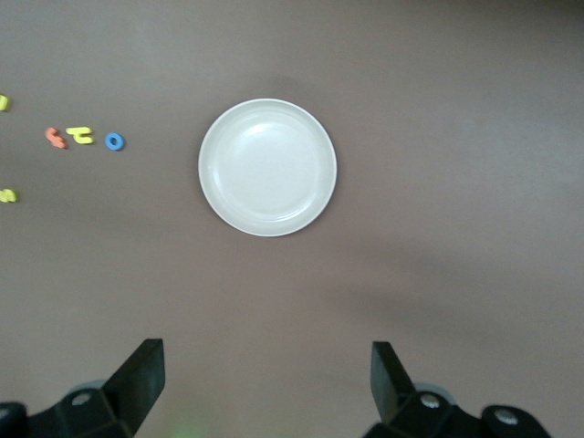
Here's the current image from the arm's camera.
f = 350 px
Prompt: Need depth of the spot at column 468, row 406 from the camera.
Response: 60.7 centimetres from the camera.

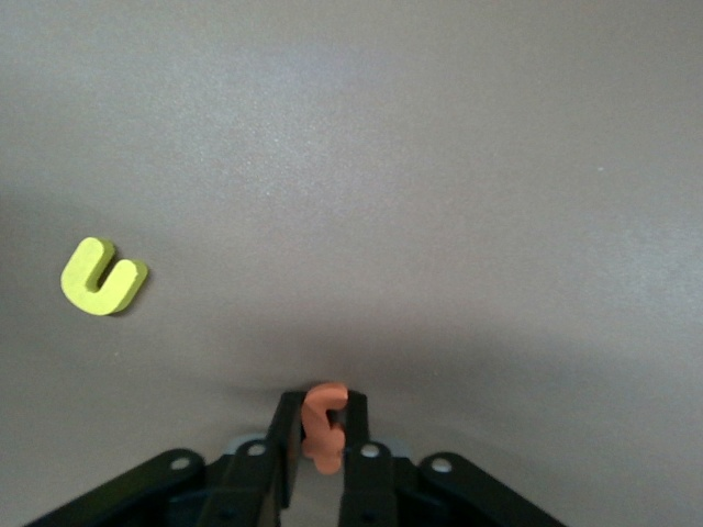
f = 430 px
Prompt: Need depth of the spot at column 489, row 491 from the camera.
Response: 10.0 centimetres from the camera.

